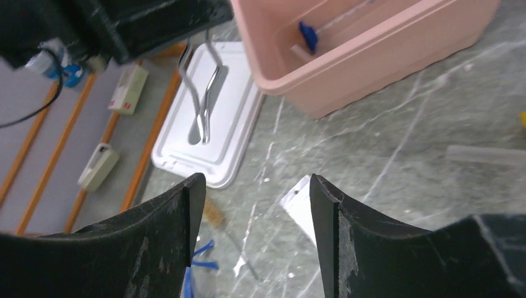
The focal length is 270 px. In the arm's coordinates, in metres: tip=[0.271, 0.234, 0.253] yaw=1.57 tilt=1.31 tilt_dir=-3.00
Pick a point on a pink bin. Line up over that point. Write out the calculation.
Pink bin: pixel (384, 37)
Spot straight below the gripper: (349, 228)
Offset right in the image ≈ 0.082 m
Offset up in the image ≈ 0.161 m
Image right, in the arm's axes = (cos(yaw), sin(yaw)) = (cos(1.57), sin(1.57)) = (0.001, 1.000)
Image up, in the arm's axes = (-sin(yaw), cos(yaw)) = (-1.000, 0.001)
Move = offset right × image right + offset up × image up = 0.082 × (0.001, 1.000) + 0.161 × (-1.000, 0.001) = (-0.161, 0.082) m
Goal = tip + move = (0.271, 0.234) + (-0.161, 0.082) = (0.110, 0.316) m
Length of the move = √((-0.161)² + 0.082²) = 0.181 m
Lined up before moving (within 0.02 m)? 0.181 ≥ 0.02, so no
